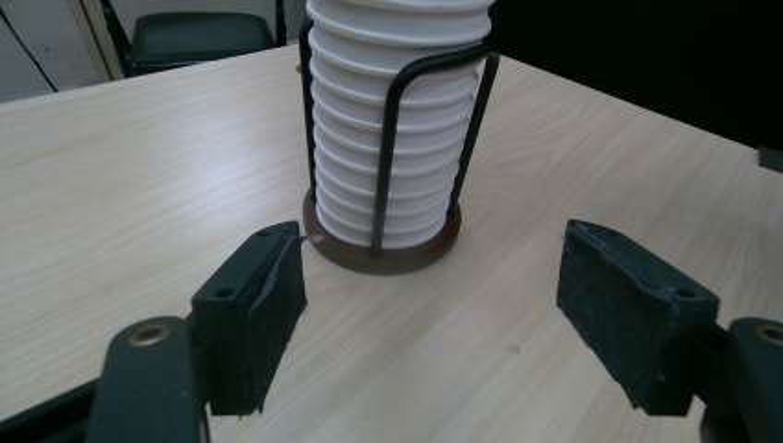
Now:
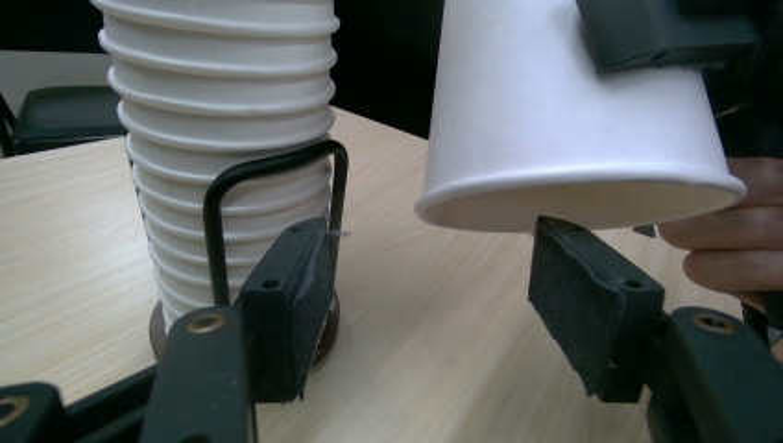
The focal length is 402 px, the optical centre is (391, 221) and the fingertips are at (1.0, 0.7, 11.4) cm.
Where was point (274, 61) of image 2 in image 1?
out of view
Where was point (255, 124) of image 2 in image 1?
[437, 21]
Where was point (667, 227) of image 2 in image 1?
out of view
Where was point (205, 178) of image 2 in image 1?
[388, 71]
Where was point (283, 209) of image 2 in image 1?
[442, 106]
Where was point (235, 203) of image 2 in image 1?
[409, 96]
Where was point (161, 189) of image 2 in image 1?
[343, 81]
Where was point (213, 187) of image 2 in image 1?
[398, 78]
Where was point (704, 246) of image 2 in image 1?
out of view
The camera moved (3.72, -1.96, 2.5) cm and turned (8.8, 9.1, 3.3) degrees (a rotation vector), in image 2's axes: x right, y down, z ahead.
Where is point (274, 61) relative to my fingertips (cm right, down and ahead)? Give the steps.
In image 1: out of view, so can't triangulate
Depth by eye ≈ 13.9 cm
Right of the camera = (x - centre x) * depth / focal length = (274 - 391) * 13.9 / 402 = -4.0 cm
Down from the camera = (y - centre y) * depth / focal length = (61 - 221) * 13.9 / 402 = -5.5 cm
Offset = (right, down, depth) - fingertips = (-4.0, -5.5, 13.9) - (1.0, 0.7, 11.4) = (-5.0, -6.2, 2.5) cm
Between the fingers? no
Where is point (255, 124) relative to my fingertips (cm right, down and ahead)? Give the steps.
In image 1: (437, 21)
Lens distortion: small
With the camera's turn undone = (437, 21) rotated by (-8.8, -9.1, -3.3) degrees = (363, 93)
Parallax in x = 363 - 255 = 108 px
Pixels from centre = 363 - 391 = -28 px
Depth = (focal length * move right - pixels from centre * move ahead) / parallax = (402 * 3.72 - (-28) * 2.5) / 108 = (1495.44 - (-70)) / 108 = 1565.44 / 108 = 14.5 cm
Right of the camera = (x - centre x) * depth / focal length = (255 - 391) * 14.5 / 402 = -4.9 cm
Down from the camera = (y - centre y) * depth / focal length = (124 - 221) * 14.5 / 402 = -3.5 cm
Offset = (right, down, depth) - fingertips = (-4.9, -3.5, 14.5) - (1.0, 0.7, 11.4) = (-5.9, -4.2, 3.1) cm
Between the fingers? no
